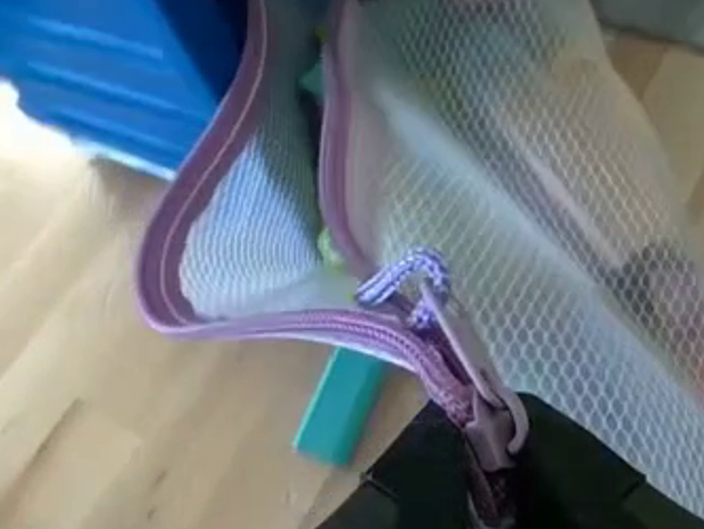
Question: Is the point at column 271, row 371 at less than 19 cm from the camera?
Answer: no

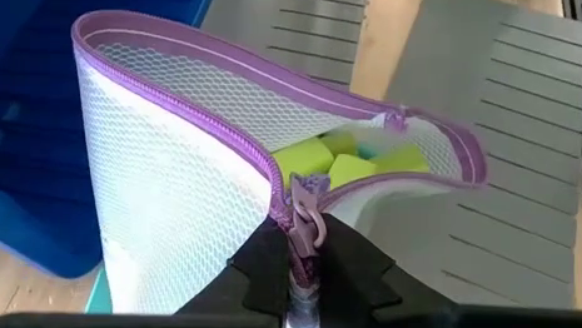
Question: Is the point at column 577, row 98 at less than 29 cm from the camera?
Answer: no

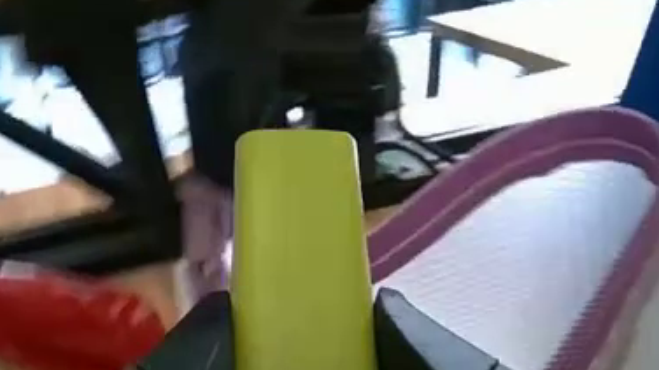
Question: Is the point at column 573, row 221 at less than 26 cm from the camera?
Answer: yes

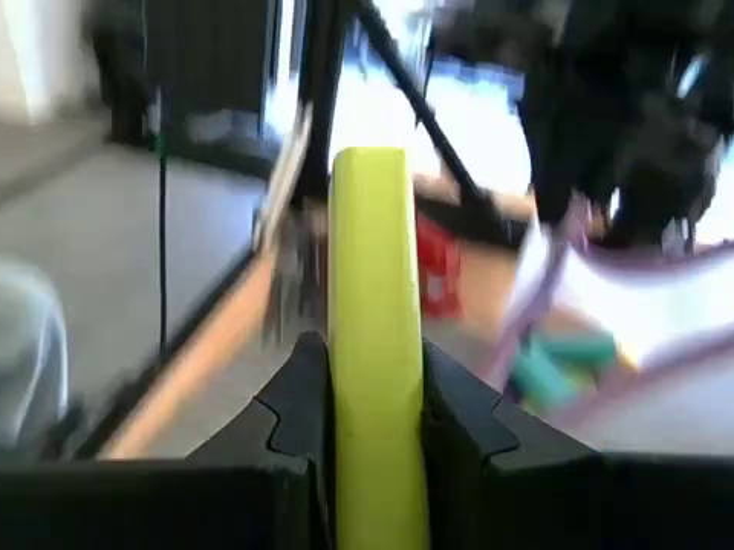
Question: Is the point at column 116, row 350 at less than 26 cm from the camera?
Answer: no

